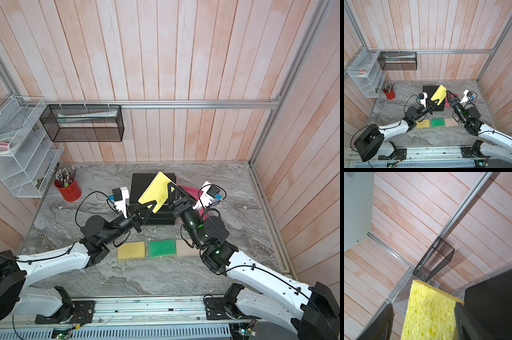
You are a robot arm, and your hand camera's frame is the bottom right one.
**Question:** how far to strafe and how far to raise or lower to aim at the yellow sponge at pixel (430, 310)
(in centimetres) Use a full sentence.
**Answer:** The end effector points straight at the yellow sponge at pixel (430, 310) after shifting 0.5cm right and 2.1cm down.

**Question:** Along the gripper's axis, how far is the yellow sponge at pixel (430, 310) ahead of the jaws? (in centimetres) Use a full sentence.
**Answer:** The yellow sponge at pixel (430, 310) lies ahead of the gripper tips, along the gripper axis, by 1.2cm.

